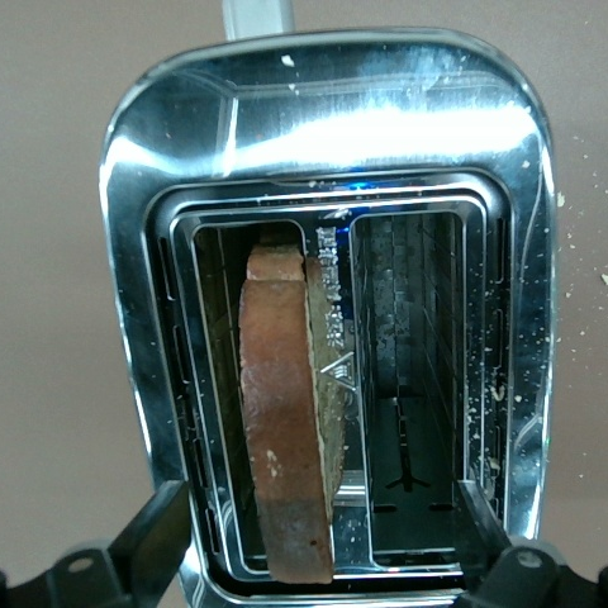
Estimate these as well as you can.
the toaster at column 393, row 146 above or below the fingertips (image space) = above
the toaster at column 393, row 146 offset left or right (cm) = right 2
